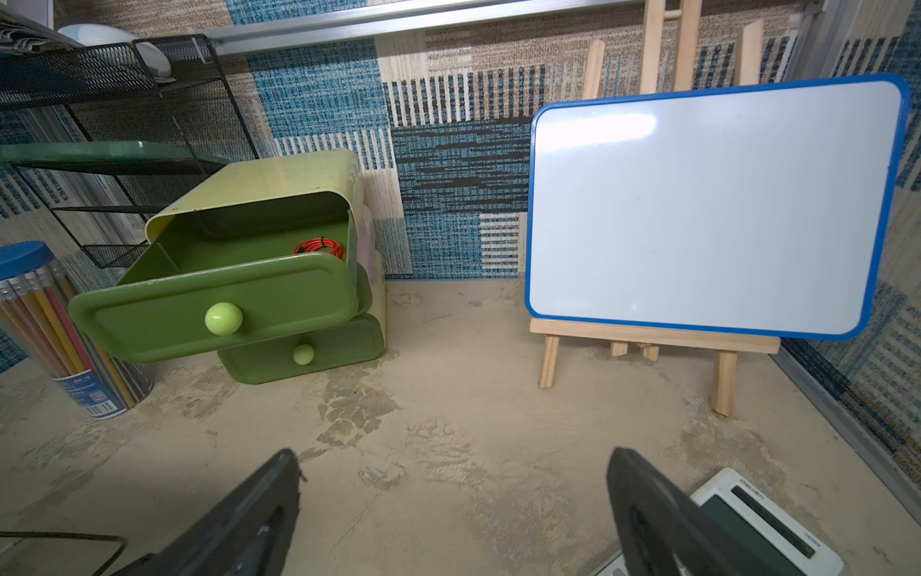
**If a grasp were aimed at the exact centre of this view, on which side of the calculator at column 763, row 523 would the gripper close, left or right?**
Left.

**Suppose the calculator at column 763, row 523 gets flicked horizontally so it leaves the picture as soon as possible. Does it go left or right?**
Right.

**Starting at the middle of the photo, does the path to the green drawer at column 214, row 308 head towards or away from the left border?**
Towards.

